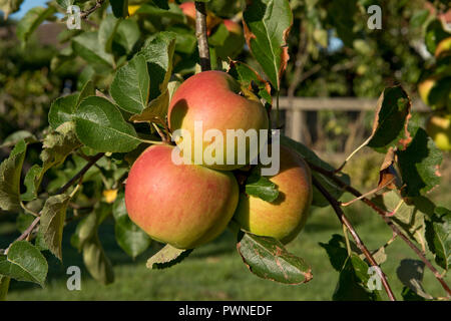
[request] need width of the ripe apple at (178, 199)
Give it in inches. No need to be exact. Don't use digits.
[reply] Three inches.
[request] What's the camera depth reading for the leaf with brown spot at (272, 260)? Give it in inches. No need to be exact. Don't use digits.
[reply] Twenty-one inches.
